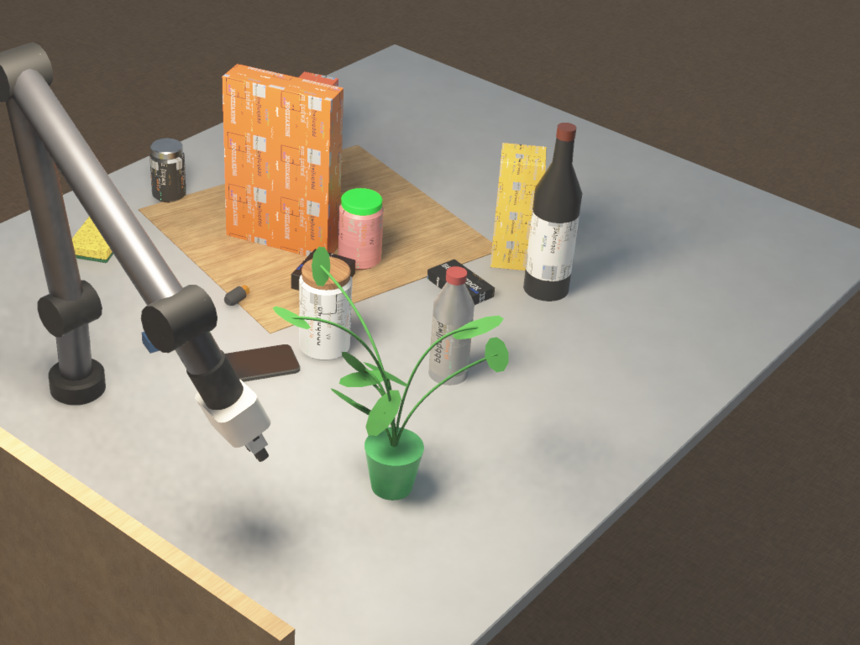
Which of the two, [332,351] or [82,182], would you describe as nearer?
[82,182]

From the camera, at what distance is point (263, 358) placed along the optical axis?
2.164 meters

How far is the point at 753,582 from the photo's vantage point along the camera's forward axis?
9.086 ft

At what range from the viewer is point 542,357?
2224mm

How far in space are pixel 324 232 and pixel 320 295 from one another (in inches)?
11.35

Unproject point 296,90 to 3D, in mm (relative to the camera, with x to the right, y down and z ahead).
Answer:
(-210, -366, 2256)

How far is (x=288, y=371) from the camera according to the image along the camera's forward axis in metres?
2.143

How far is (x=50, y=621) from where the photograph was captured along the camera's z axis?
1634mm

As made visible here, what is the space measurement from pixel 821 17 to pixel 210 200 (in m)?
3.253

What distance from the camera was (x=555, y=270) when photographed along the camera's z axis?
2317 mm

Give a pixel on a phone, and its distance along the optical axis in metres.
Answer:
(264, 362), 2.156 metres

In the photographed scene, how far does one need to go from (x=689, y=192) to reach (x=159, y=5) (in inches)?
106.77

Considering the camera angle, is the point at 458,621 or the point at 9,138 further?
the point at 9,138

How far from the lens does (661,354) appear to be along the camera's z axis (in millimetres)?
2248

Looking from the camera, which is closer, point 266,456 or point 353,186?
point 266,456

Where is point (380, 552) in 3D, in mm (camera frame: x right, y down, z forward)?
(-64, 298, 1853)

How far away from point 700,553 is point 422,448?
43.28 inches

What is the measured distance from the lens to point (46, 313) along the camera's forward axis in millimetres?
1986
